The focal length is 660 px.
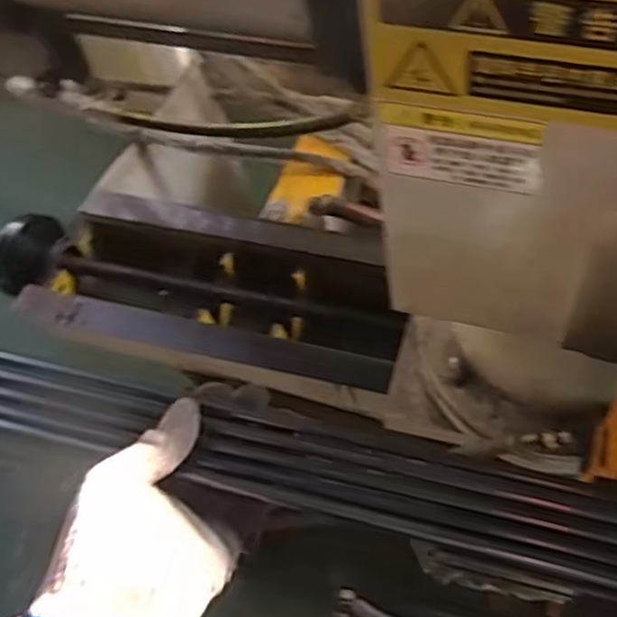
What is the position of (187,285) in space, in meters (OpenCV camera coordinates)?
(-0.202, -0.049, 1.206)

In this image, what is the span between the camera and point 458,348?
0.88 meters

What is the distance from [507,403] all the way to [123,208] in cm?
76.1

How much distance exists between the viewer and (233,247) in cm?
117.7

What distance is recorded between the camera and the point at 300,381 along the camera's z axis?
3.633 ft

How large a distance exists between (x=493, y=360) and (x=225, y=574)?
46.7 centimetres

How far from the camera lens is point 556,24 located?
1.118ft

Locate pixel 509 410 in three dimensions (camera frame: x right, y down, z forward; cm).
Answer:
(25.7, 12.5, 82.6)

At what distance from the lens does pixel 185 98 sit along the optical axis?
1395 millimetres

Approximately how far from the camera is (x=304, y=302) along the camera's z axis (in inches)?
49.17

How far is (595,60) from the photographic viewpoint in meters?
0.35

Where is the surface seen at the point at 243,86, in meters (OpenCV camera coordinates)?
(-0.141, -0.507, 1.472)

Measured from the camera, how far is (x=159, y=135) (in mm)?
1353

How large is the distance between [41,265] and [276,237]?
40.8 centimetres

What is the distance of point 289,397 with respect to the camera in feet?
3.63
